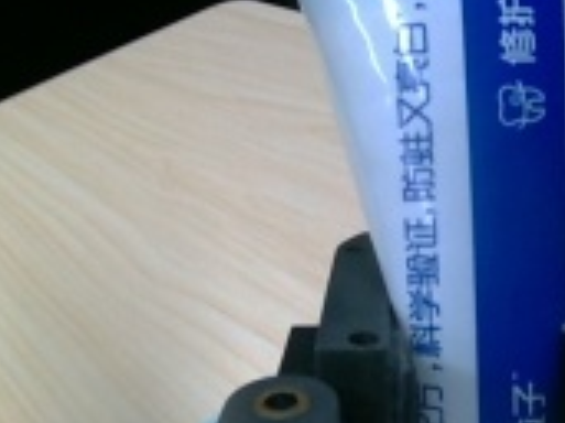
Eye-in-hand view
Q: Please report the distance between the lens and the spot at pixel (229, 127). (in metres)
A: Looks like 0.428 meters.
Q: Work out how far the tube at (480, 180) is from the camera's viewpoint. (in metres)
A: Roughly 0.078 meters.
Q: Who's closer to the camera, the spot at pixel (384, 137) or the spot at pixel (133, 57)?
A: That's the spot at pixel (384, 137).
Q: Report the depth value at the spot at pixel (14, 411). (in metres)
A: Looks like 0.281 meters.
Q: camera to the spot at pixel (127, 232) longer than camera to the spot at pixel (427, 348)? Answer yes or no.
A: yes
Q: how far away is the spot at pixel (223, 199) from the camera in this shot
(in metres)
A: I'd say 0.366 meters.
